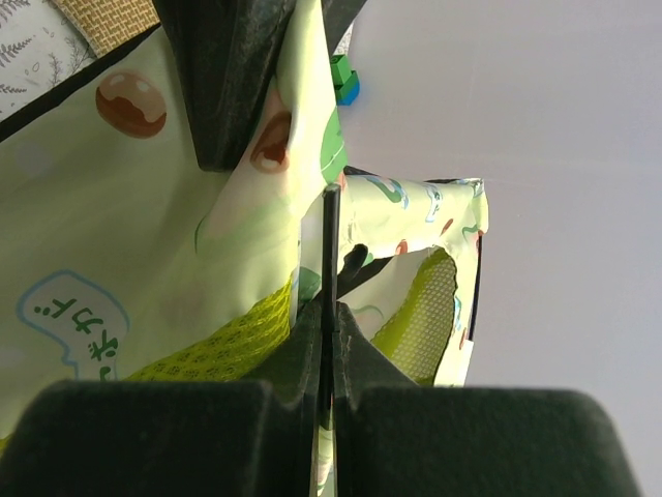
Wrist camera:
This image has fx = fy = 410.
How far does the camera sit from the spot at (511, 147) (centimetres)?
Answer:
Approximately 60.7 cm.
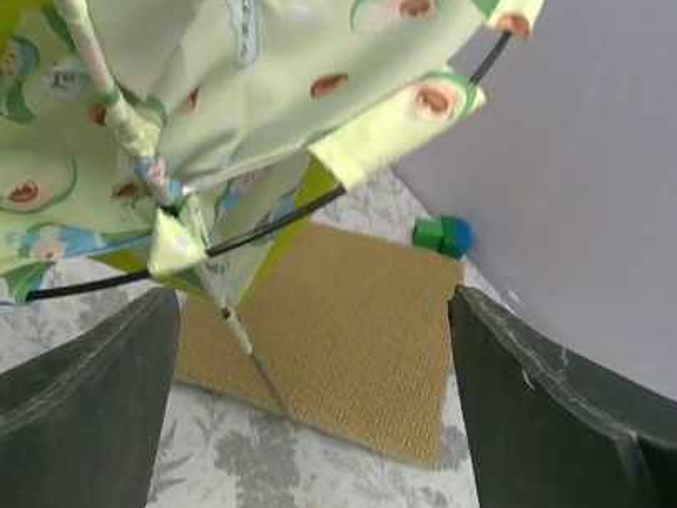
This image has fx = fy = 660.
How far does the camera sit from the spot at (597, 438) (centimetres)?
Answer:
Approximately 7.4 cm.
